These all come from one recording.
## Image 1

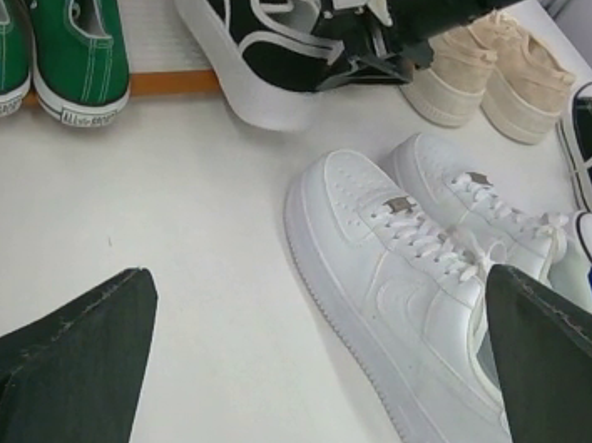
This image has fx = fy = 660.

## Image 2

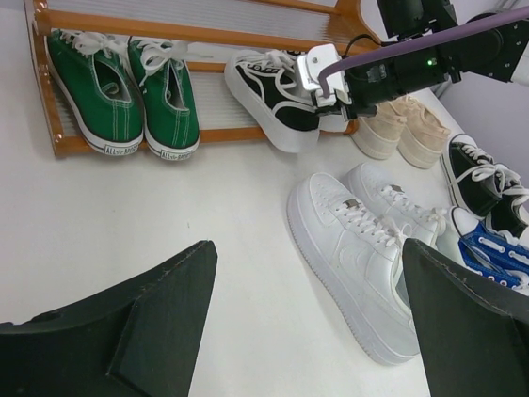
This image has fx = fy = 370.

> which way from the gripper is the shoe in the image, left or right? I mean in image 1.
right
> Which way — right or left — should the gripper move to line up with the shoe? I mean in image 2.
left
